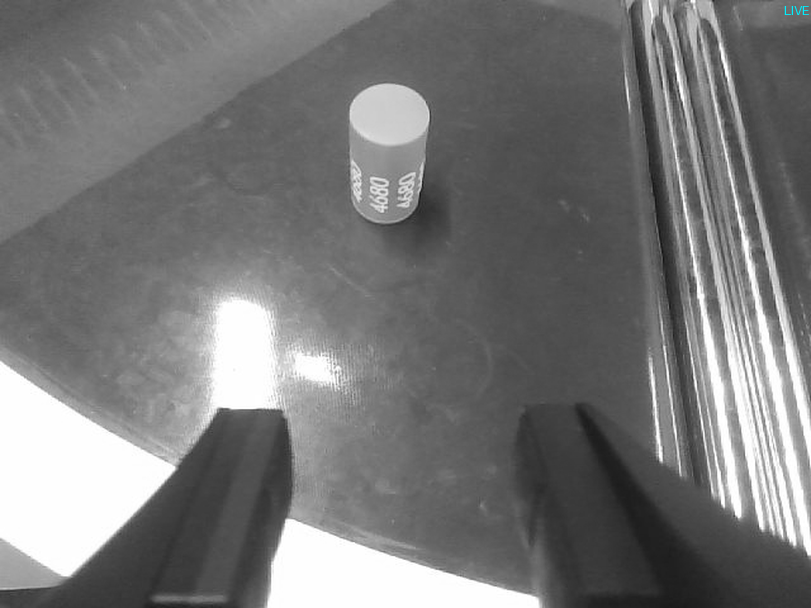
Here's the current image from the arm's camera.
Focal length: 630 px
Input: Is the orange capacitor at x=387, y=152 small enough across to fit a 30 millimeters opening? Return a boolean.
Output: false
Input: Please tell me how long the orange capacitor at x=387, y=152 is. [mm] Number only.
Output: 87
